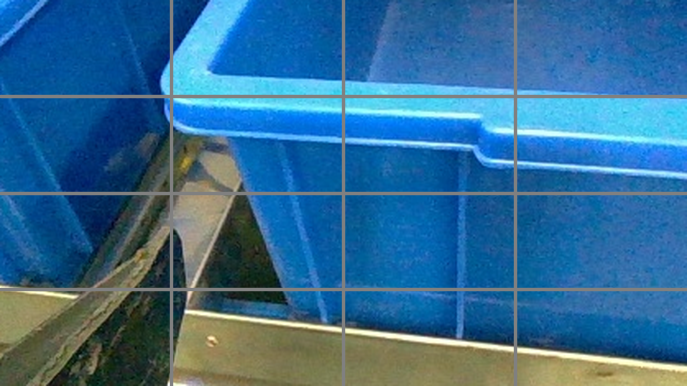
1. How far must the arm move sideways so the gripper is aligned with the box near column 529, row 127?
0.032 meters to the right
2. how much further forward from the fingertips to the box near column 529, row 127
~0.096 meters
